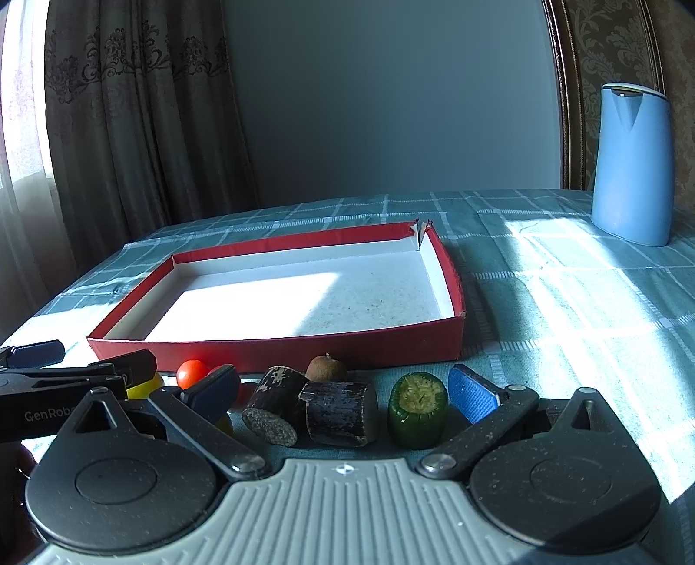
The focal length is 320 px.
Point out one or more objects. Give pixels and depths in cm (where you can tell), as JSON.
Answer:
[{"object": "blue jug", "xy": [632, 165]}, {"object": "brown kiwi", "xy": [326, 370], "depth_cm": 18.7}, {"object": "cherry tomato", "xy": [191, 373]}]

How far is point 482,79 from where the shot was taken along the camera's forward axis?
31.99 inches

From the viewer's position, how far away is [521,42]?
0.681 metres

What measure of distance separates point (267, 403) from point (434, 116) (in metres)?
1.079

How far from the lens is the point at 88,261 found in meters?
0.755

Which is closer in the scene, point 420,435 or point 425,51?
point 420,435

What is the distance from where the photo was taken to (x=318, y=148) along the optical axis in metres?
1.179

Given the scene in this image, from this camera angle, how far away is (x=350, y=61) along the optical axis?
3.152 feet

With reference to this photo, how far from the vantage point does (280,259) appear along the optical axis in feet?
1.232

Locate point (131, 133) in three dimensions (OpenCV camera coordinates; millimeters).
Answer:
(-645, -475, 745)

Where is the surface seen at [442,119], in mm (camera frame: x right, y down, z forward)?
(329, -571, 947)

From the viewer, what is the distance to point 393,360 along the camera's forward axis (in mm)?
205

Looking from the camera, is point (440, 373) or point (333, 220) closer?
point (440, 373)

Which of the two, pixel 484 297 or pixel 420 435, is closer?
pixel 420 435

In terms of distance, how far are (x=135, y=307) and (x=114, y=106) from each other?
812 millimetres

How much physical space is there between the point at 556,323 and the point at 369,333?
0.152m

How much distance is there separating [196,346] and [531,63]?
113.2 cm

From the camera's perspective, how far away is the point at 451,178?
1.039 meters
